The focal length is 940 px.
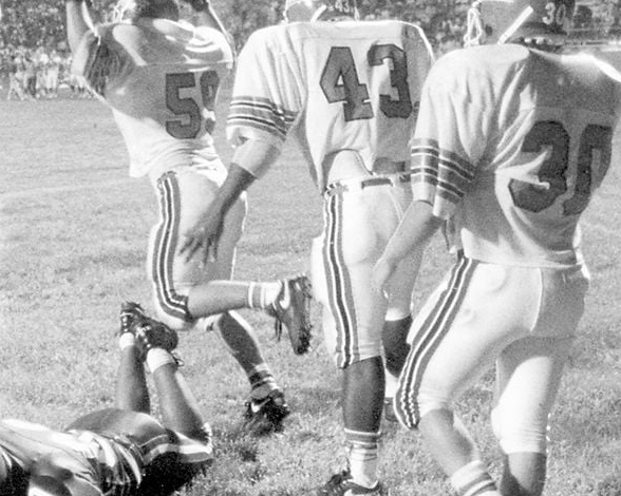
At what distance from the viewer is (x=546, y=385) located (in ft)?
10.1

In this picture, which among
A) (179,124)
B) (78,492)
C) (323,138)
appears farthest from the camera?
(179,124)

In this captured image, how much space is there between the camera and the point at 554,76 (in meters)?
2.89

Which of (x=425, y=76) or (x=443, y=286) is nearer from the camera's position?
(x=443, y=286)

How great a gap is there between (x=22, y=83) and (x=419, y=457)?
1298 inches

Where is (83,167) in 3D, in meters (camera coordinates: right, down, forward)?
(-3.45, -1.23, 14.20)

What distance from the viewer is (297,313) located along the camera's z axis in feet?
12.2

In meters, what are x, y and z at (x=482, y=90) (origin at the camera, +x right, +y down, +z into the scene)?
(0.52, -0.48, 2.85)

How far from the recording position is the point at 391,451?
13.4 feet

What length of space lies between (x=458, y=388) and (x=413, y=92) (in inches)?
51.4

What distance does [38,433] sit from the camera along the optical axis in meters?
3.14

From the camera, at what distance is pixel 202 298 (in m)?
4.07

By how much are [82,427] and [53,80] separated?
32.6 meters

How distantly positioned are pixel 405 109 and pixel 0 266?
5.04 metres

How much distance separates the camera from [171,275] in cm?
422

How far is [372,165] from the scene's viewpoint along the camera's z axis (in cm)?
370

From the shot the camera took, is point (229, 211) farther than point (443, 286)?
Yes

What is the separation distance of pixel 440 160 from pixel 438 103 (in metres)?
0.18

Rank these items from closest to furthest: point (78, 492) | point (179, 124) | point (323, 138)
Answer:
point (78, 492), point (323, 138), point (179, 124)

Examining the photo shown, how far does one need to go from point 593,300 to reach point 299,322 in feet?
11.6

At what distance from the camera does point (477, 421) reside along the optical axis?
4.43m

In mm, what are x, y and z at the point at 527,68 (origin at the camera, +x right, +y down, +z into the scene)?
(662, -549, 2855)
